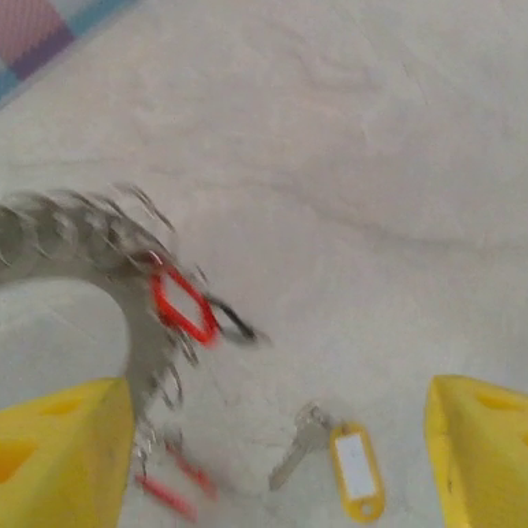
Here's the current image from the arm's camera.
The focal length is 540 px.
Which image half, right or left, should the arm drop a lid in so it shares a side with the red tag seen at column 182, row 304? Left.
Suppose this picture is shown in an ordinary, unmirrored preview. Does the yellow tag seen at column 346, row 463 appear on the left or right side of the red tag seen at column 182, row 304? Right.
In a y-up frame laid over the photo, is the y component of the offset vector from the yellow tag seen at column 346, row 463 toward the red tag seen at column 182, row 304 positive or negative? Positive.
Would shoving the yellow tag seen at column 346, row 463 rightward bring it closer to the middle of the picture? No.
